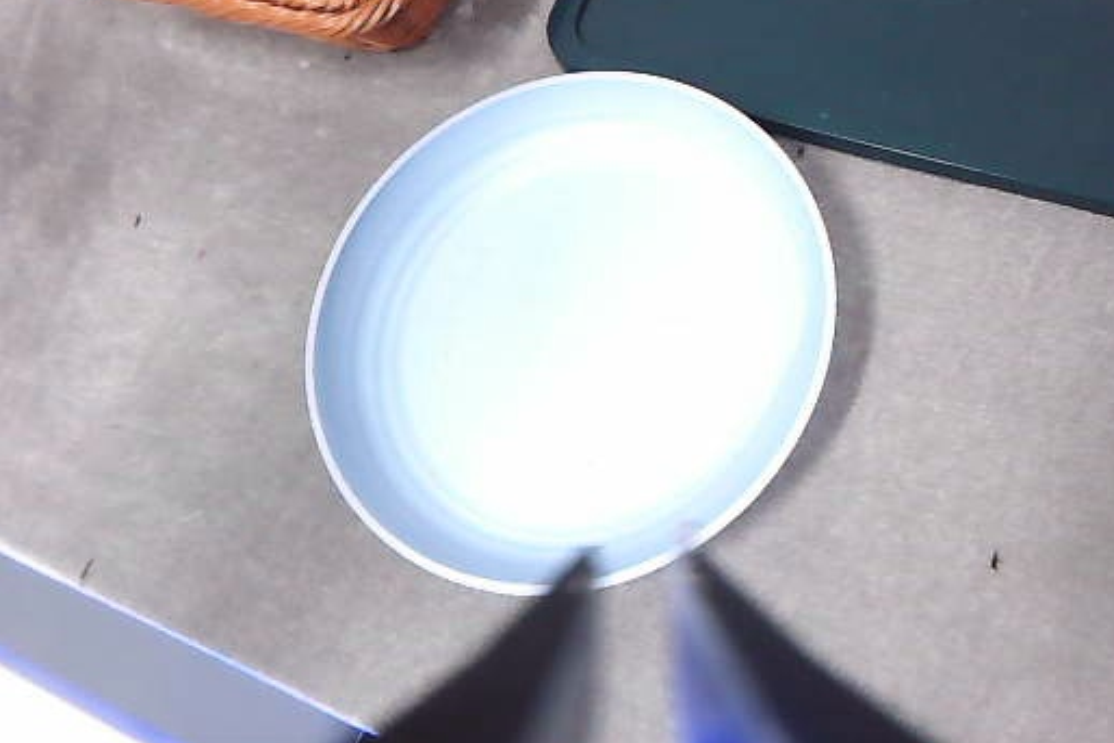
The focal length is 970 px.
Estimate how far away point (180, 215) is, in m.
0.445
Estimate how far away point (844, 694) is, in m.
0.091
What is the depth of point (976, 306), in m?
0.339
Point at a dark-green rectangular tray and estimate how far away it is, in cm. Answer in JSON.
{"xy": [948, 18], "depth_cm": 37.0}
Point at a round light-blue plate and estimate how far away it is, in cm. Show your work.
Position in the image: (573, 326)
Edges: (372, 532), (768, 137)
Apparent size = √((768 - 372)² + (532 - 137)²) = 559 px
Actual size ≈ 20.0 cm
Depth = focal length × actual size / apparent size = 970 × 20.0 / 559 = 34.7 cm
